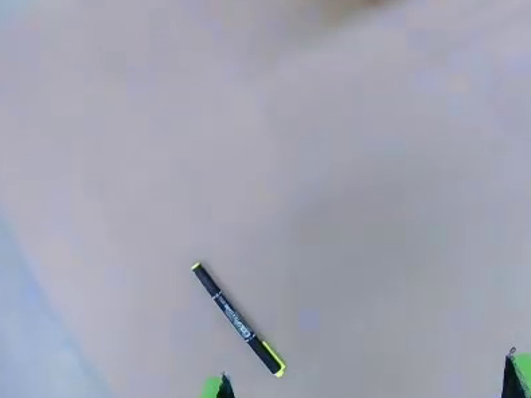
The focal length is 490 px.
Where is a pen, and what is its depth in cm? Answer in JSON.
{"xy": [237, 319], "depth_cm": 44.1}
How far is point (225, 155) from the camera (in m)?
0.41
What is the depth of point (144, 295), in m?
0.45
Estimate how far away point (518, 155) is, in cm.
39.5
